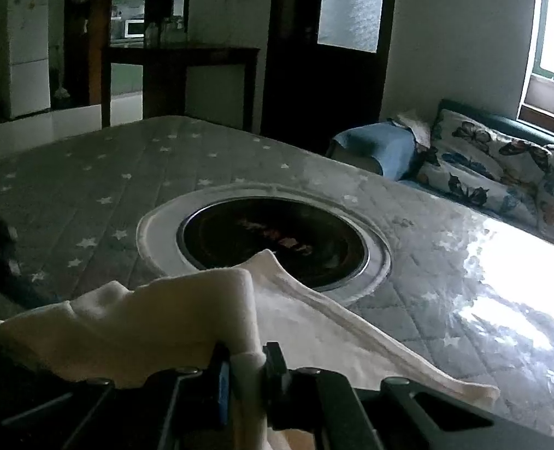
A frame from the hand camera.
Looking at this photo, what's the depth of the point at [67, 345]?
~20.0 centimeters
Camera distance of the point at [311, 207]?
~58.7 centimeters
how much farther is the point at [93, 143] compared to the point at [110, 223]
~27.7 centimeters
Nearer to camera: the point at [72, 140], or the point at [13, 167]?
the point at [13, 167]
Report the depth value at the point at [423, 52].
~190.9 centimeters
what is distance between the point at [67, 345] and the point at [13, 167]
~57.7 centimeters
Calculate the distance from the point at [93, 143] to the point at [72, 140].
~6.0 centimeters
